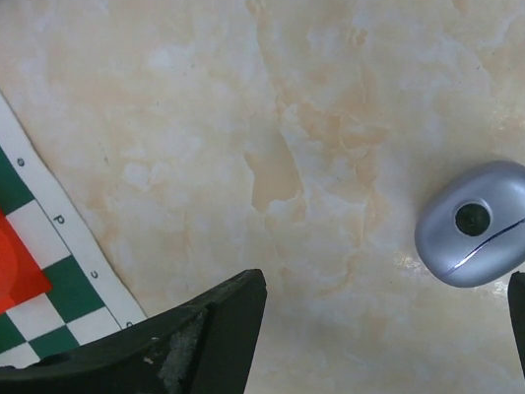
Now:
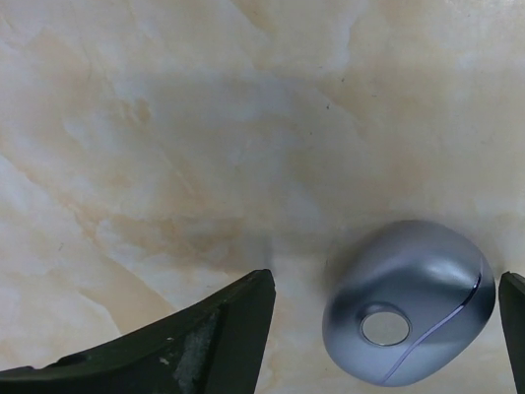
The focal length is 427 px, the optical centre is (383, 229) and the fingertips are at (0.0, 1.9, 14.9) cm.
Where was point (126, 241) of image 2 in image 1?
[299, 124]
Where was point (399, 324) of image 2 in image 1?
[483, 217]
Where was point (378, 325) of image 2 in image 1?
[468, 215]
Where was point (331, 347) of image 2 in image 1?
[423, 232]
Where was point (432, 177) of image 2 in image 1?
out of view
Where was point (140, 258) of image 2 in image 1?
[301, 140]
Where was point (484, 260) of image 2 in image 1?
out of view
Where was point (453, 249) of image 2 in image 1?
out of view
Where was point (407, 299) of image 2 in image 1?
[493, 201]
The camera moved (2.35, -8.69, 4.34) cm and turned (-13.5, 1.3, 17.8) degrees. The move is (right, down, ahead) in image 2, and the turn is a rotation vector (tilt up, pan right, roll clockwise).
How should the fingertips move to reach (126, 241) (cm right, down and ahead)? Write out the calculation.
Match in image 1: (299, 124)
Lens distortion: small
Without the rotation = (299, 124) rotated by (13.5, -1.3, -17.8) degrees = (234, 46)
Shift in y = 46 - 241 = -195 px
Pixels from centre = 46 - 229 = -183 px
Depth = (focal length * move down - pixels from centre * move ahead) / shift = (427 * (-8.69) - (-183) * 4.34) / (-195) = (-3710.63 - (-794.22)) / (-195) = -2916.41 / (-195) = 15.0 cm
Right of the camera = (x - centre x) * depth / focal length = (126 - 383) * 15.0 / 427 = -9.0 cm
Down from the camera = (y - centre y) * depth / focal length = (241 - 229) * 15.0 / 427 = 0.4 cm
Offset = (right, down, depth) - fingertips = (-9.0, 0.4, 15.0) - (0.0, 1.9, 14.9) = (-9.0, -1.5, 0.1) cm
Would closing now pinch that exact spot? no
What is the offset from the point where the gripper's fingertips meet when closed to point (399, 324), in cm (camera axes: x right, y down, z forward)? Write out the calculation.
Match in image 1: (483, 217)
Lens distortion: small
Without the rotation = (483, 217) rotated by (13.5, -1.3, -17.8) degrees = (452, 85)
Shift in y = 85 - 324 = -239 px
Pixels from centre = 85 - 229 = -144 px
Depth = (focal length * move down - pixels from centre * move ahead) / shift = (427 * (-8.69) - (-144) * 4.34) / (-239) = (-3710.63 - (-624.96)) / (-239) = -3085.67 / (-239) = 12.9 cm
Right of the camera = (x - centre x) * depth / focal length = (399 - 383) * 12.9 / 427 = 0.5 cm
Down from the camera = (y - centre y) * depth / focal length = (324 - 229) * 12.9 / 427 = 2.9 cm
Offset = (right, down, depth) - fingertips = (0.5, 2.9, 12.9) - (0.0, 1.9, 14.9) = (0.5, 1.0, -2.0) cm
Would closing now pinch that exact spot? yes
